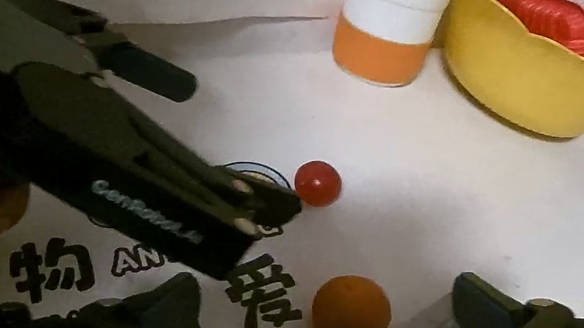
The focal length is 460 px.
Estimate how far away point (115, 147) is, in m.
0.11
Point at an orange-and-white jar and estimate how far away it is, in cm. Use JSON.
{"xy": [394, 5], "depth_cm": 31.0}
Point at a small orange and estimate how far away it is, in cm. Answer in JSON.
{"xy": [350, 308], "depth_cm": 17.4}
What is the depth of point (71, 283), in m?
0.17
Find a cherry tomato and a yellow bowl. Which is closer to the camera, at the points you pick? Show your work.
Cherry tomato: pixel (316, 180), depth ~ 23.5 cm
Yellow bowl: pixel (525, 76), depth ~ 31.4 cm
Compare the depths: 23.5 < 31.4
Closer: cherry tomato
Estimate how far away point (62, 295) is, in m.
0.17
